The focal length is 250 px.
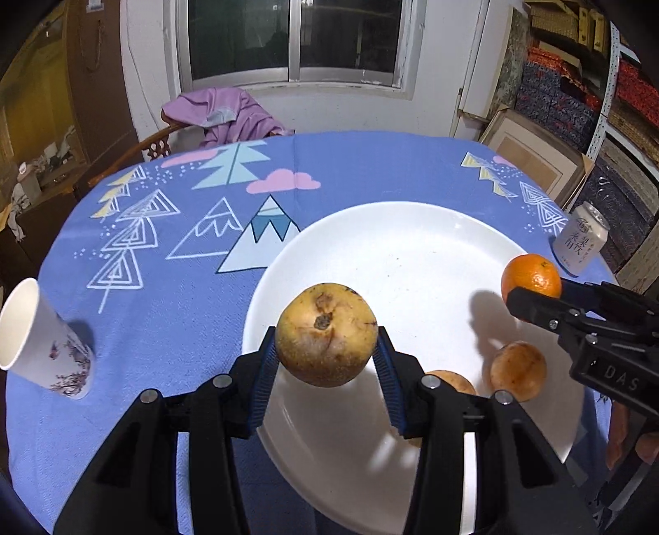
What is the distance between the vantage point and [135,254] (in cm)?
21.0

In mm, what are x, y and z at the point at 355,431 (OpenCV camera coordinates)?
(17, 90, 122)

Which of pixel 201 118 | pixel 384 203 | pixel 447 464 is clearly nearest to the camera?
pixel 447 464

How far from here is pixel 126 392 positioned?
0.411 feet

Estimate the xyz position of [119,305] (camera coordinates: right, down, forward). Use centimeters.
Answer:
(-18.6, 3.1, 17.1)

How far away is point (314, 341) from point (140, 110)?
4.441 ft

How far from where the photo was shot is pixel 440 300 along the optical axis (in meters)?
0.185

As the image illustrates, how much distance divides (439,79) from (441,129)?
30.5cm

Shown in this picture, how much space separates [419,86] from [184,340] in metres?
1.395

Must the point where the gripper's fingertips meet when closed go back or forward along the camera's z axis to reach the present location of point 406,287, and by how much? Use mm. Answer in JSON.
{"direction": "forward", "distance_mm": 61}

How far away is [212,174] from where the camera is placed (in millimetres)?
300

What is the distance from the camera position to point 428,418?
62 millimetres

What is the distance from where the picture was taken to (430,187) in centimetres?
30.6

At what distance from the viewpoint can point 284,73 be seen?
93.9 cm

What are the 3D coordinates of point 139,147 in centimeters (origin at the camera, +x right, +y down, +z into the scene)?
(-66.4, -44.2, 64.1)

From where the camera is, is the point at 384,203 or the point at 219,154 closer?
the point at 384,203

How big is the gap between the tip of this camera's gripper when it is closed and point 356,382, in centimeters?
4.0

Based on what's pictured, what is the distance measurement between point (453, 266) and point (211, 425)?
0.215 meters

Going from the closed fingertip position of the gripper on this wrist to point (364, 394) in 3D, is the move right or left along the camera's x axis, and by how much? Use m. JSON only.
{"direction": "right", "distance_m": 0.023}

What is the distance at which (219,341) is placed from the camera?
16.1 cm

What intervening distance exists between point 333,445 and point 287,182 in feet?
0.892

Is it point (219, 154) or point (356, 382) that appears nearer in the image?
point (356, 382)

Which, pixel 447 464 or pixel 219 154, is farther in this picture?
pixel 219 154

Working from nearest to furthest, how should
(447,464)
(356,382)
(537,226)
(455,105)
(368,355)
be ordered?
(447,464)
(368,355)
(356,382)
(537,226)
(455,105)

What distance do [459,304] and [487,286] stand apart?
0.041 meters

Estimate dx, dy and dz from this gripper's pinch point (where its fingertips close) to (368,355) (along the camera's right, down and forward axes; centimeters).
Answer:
(1.8, 0.1, -2.9)

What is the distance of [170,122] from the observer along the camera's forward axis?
2.270 feet
